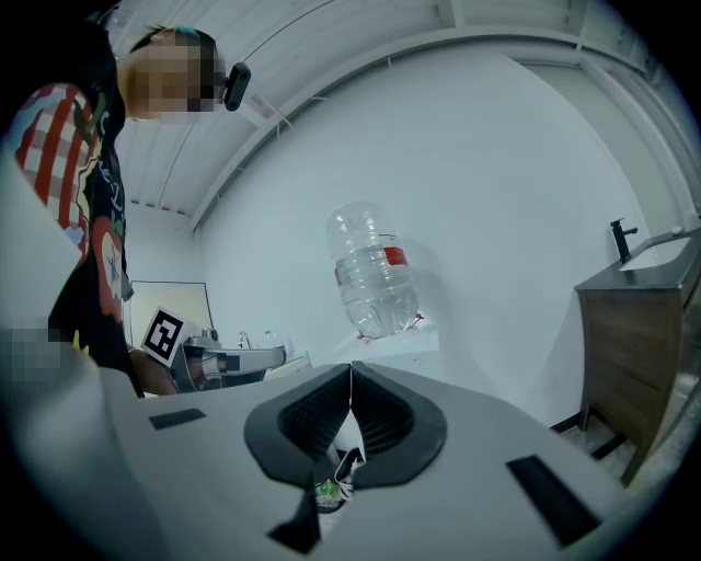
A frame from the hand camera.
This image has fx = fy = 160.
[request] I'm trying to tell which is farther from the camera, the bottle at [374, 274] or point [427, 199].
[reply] point [427, 199]
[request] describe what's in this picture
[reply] A fisheye view past a pair of dark gripper jaws shows a white room with a big clear water jug, a person in a patterned shirt on the left and a sink cabinet on the right.
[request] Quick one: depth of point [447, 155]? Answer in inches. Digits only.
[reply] 24.7
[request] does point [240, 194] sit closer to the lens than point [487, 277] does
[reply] Nope
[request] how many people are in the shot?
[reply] There is one person.
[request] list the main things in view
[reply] gripper jaws, water jug, person, fiducial marker, sink cabinet, faucet
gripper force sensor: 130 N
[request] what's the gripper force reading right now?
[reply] The gripper force sensor reads 130 N.
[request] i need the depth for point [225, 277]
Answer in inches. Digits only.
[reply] 57.0
